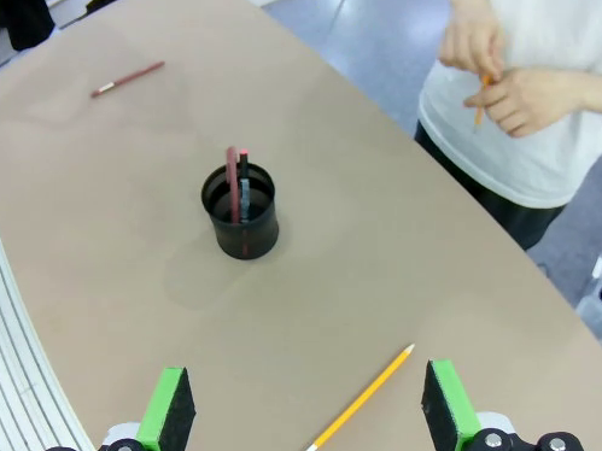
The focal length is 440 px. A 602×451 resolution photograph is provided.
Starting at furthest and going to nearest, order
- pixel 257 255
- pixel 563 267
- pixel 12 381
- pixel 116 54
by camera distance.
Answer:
1. pixel 563 267
2. pixel 116 54
3. pixel 12 381
4. pixel 257 255

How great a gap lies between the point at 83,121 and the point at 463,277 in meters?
0.638

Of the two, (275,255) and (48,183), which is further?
(48,183)

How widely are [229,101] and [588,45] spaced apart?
536 millimetres

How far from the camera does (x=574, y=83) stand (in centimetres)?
46.2

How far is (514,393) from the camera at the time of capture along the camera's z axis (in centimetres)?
47.0

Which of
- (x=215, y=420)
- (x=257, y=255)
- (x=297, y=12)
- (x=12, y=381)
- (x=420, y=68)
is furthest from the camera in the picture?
(x=297, y=12)

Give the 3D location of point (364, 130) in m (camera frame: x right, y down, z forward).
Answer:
(0.096, -0.143, 0.646)

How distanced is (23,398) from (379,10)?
2466mm

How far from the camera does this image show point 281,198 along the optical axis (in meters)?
0.592

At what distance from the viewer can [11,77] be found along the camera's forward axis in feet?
2.383

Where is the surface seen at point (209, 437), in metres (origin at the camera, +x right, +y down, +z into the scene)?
(-0.105, 0.240, 0.452)

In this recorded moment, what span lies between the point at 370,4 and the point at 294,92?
79.36 inches

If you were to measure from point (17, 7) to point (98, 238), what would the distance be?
1.588 metres

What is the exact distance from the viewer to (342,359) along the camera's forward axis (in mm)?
495

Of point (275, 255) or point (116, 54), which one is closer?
point (275, 255)

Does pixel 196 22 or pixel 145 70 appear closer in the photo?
pixel 145 70

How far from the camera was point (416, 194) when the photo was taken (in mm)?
595

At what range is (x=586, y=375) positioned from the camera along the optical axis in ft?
1.556

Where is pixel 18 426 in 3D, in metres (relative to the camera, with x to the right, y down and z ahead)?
(-0.469, 0.324, 0.562)

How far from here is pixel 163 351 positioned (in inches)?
19.56

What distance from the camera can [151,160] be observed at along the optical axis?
24.48 inches

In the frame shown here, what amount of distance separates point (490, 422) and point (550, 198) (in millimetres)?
738
